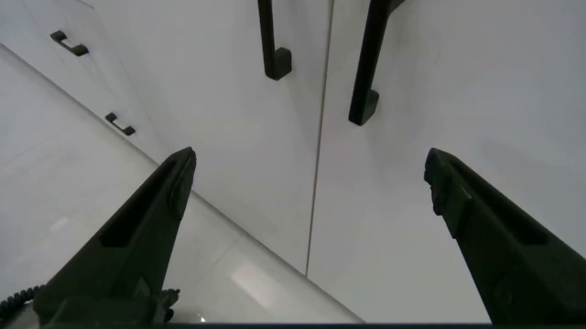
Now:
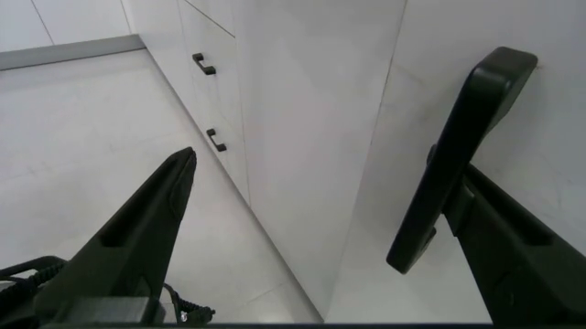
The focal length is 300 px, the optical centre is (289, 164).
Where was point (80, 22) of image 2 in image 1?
out of view
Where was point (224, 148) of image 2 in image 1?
[133, 130]
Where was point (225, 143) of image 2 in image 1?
[132, 126]
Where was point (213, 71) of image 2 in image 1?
[85, 50]
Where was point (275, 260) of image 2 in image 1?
[223, 220]
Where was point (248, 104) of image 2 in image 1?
[139, 80]
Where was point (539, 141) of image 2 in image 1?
[392, 71]
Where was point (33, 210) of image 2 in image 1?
out of view
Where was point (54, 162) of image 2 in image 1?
out of view
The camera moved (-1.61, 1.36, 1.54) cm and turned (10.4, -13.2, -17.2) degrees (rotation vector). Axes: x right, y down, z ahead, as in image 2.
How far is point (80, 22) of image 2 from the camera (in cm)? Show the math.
Match in image 1: out of view, so can't triangulate
Depth by eye ≈ 163.9 cm
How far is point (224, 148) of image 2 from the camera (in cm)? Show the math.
Match in image 1: (133, 130)
Lens distortion: small
With the camera's turn undone = (133, 130) rotated by (-10.4, 13.2, 17.2) degrees = (221, 154)
Parallax in y = 154 - 148 = 6 px, too small to triangulate
Depth by eye ≈ 81.4 cm
